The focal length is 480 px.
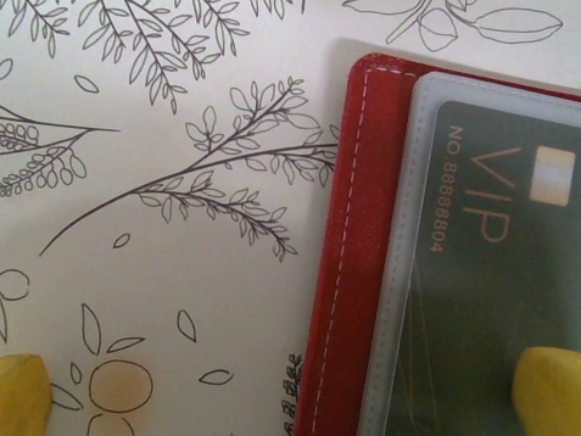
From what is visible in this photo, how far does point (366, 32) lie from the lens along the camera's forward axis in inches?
4.07

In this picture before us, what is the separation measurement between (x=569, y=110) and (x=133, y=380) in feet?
0.344

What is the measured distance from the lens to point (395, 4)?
0.342ft

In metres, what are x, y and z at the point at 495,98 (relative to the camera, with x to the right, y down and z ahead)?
(0.041, -0.024, 0.095)

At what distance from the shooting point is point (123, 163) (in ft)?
0.321

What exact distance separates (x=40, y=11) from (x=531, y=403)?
0.126 m

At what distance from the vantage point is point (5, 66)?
96mm

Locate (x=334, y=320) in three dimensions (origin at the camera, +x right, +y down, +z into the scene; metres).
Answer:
(0.009, 0.020, 0.096)

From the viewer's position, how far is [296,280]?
101 millimetres

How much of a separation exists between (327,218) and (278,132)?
2.1cm

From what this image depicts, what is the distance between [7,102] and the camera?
9.6cm

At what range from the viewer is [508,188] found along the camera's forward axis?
3.73 inches

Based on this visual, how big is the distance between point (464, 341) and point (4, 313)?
0.093 meters

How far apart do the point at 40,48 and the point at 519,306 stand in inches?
4.39

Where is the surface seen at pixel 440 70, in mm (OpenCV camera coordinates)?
(33, -32, 103)

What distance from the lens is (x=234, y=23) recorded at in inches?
3.96

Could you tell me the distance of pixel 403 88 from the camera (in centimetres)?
9.6

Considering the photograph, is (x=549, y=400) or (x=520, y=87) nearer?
(x=549, y=400)

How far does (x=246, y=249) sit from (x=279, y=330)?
18 millimetres
